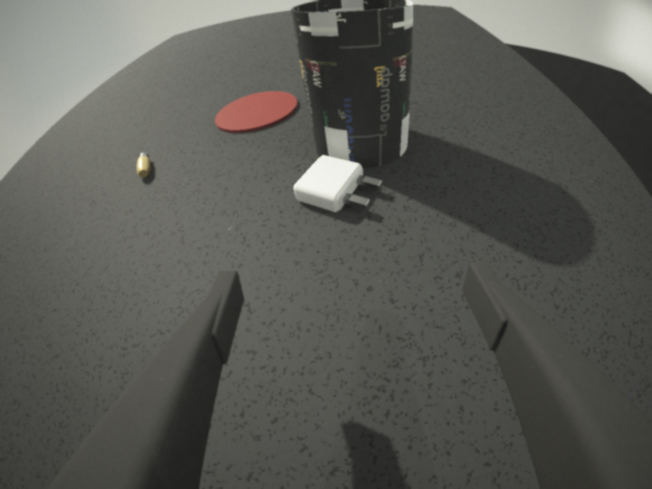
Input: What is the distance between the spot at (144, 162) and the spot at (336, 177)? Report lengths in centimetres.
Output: 20.2 cm
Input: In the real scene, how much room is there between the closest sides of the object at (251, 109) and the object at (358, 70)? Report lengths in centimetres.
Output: 5.3 cm
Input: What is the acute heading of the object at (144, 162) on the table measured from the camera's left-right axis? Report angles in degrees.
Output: 65 degrees
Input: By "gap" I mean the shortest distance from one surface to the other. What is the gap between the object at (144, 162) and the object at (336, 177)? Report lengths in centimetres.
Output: 16.6 cm
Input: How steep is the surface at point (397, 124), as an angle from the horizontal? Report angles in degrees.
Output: 89 degrees
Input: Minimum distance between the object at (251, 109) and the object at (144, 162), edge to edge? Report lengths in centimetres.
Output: 8.3 cm
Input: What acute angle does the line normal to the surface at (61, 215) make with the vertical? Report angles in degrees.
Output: 0 degrees
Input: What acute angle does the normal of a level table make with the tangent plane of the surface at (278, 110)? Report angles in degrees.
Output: 90 degrees
